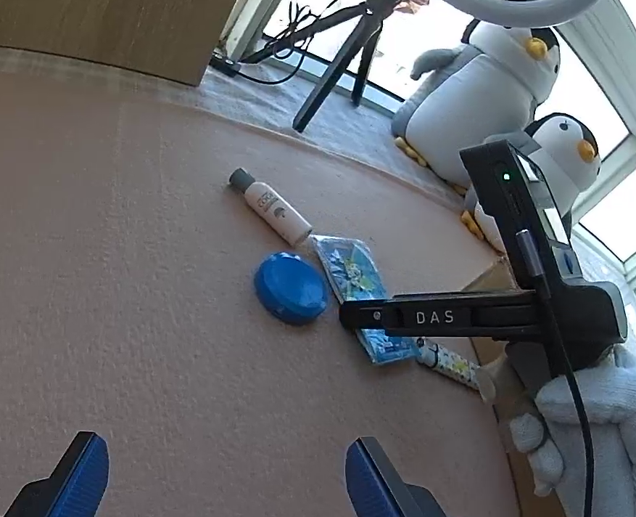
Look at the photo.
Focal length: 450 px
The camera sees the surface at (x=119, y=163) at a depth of 29 cm.
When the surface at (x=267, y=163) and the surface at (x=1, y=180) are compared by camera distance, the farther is the surface at (x=267, y=163).
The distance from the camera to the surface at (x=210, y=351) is 23 cm.
